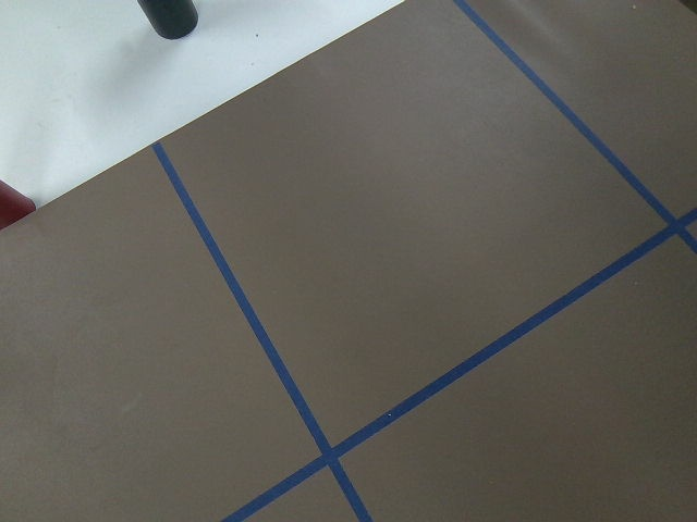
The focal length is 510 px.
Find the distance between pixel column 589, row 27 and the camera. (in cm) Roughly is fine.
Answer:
58 cm.
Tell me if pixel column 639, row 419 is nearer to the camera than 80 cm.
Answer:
Yep.
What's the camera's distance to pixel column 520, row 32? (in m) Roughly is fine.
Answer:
0.59 m.
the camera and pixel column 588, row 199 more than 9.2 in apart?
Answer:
Yep.
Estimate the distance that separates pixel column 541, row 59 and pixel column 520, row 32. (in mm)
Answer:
45 mm.
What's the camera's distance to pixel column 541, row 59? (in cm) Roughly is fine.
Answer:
57 cm.
